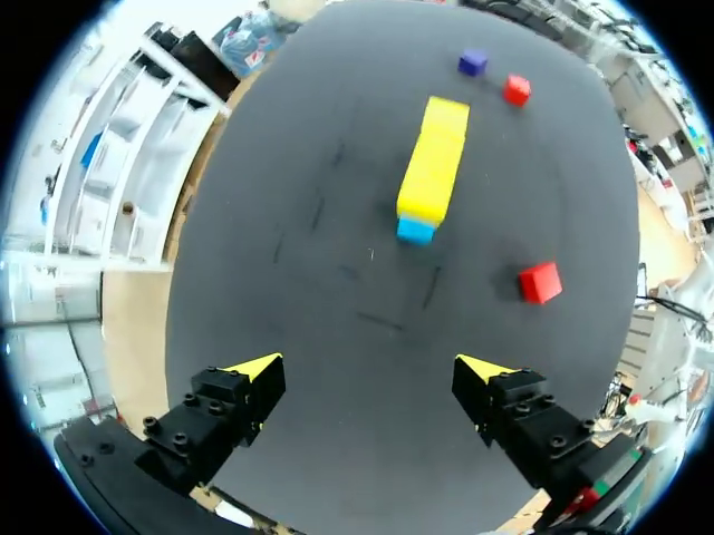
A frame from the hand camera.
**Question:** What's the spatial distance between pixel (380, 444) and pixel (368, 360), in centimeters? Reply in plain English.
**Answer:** roughly 11.0 centimeters

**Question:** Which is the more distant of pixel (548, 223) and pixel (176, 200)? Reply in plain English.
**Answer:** That would be pixel (176, 200).

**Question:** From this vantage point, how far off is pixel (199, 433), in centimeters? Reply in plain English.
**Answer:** That's 4.0 centimeters.

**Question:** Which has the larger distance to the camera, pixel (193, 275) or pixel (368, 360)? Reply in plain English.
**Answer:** Probably pixel (193, 275).

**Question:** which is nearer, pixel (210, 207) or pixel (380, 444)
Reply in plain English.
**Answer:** Looks like pixel (380, 444).

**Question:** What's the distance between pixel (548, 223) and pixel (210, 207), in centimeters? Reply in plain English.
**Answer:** roughly 42.1 centimeters

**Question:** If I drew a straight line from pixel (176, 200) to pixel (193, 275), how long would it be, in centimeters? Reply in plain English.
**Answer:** Estimated: 126.8 centimeters.

